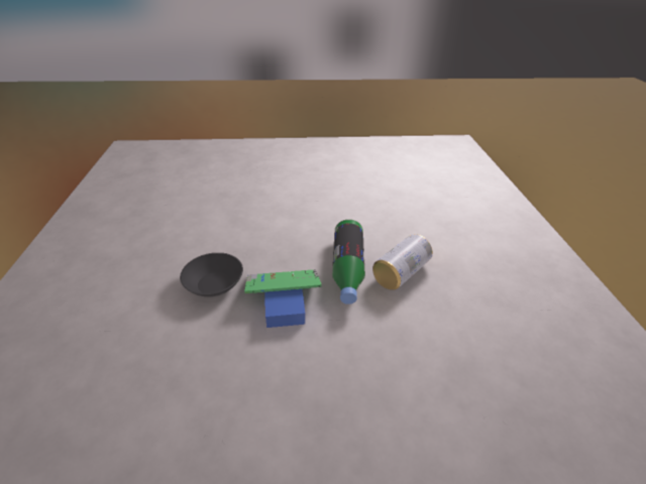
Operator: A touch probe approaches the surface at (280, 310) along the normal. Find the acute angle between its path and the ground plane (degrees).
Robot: 88 degrees
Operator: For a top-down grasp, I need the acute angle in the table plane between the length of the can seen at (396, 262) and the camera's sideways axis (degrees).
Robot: 46 degrees
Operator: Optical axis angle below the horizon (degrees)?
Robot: 38 degrees
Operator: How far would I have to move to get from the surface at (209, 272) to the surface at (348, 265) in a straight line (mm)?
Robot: 284 mm
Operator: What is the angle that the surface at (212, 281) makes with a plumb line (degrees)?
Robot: 90 degrees
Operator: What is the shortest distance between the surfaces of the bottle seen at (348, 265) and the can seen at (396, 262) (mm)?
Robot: 15 mm
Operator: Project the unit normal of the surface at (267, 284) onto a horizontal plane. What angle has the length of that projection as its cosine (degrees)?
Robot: 67 degrees
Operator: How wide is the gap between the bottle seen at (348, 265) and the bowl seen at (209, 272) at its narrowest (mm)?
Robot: 171 mm
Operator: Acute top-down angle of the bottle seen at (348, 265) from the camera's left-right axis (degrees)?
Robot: 87 degrees
